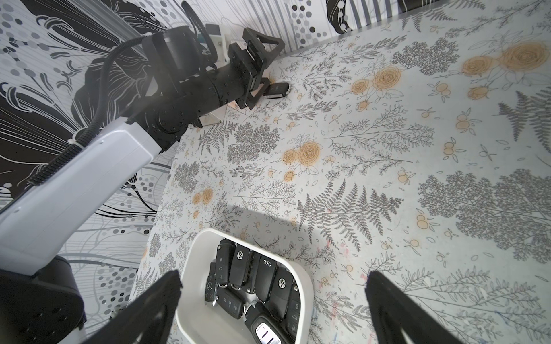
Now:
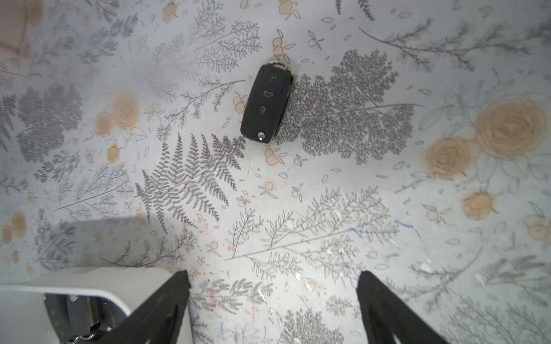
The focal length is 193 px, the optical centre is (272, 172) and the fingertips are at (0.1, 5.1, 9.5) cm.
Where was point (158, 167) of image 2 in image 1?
[320, 196]
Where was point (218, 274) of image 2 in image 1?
[346, 292]
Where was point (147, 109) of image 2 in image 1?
[324, 157]
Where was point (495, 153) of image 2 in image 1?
out of view
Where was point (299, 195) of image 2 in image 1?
[444, 261]
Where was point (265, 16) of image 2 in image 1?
[441, 126]
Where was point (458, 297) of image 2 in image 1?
out of view
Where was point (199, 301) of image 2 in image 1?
[322, 306]
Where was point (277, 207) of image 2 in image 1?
[418, 262]
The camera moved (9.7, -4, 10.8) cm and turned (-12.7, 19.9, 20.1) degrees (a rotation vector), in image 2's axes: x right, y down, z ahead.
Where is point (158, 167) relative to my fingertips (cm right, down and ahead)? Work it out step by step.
Same point in image 1: (320, 196)
Lens distortion: small
With the camera's turn undone = (320, 196) rotated by (12.7, -19.9, -20.1) degrees = (251, 147)
Parallax in x = 251 − 158 = 93 px
Pixels from centre = 251 − 272 = -21 px
Depth = (focal length × move right − pixels from centre × move ahead) / parallax = (193 × 9.7 − (-21) × 10.8) / 93 = (1872.1 − (-226.8)) / 93 = 2098.9 / 93 = 22.6 cm
Right of the camera = (x − centre x) × depth / focal length = (158 − 272) × 22.6 / 193 = -13.3 cm
Down from the camera = (y − centre y) × depth / focal length = (167 − 172) × 22.6 / 193 = -0.6 cm
Offset = (right, down, depth) − fingertips = (-13.3, -0.6, 22.6) − (0.1, 5.1, 9.5) = (-13.4, -5.7, 13.1) cm
Between the fingers? no
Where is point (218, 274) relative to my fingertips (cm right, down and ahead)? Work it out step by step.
Same point in image 1: (346, 292)
Lens distortion: small
With the camera's turn undone = (346, 292) rotated by (12.7, -19.9, -20.1) degrees = (297, 216)
Parallax in x = 297 − 218 = 79 px
Pixels from centre = 297 − 272 = 25 px
Depth = (focal length × move right − pixels from centre × move ahead) / parallax = (193 × 9.7 − 25 × 10.8) / 79 = (1872.1 − 270) / 79 = 1602.1 / 79 = 20.3 cm
Right of the camera ≈ -5.7 cm
Down from the camera ≈ 10.1 cm
Offset = (right, down, depth) − fingertips = (-5.7, 10.1, 20.3) − (0.1, 5.1, 9.5) = (-5.8, 5.0, 10.8) cm
Between the fingers? no
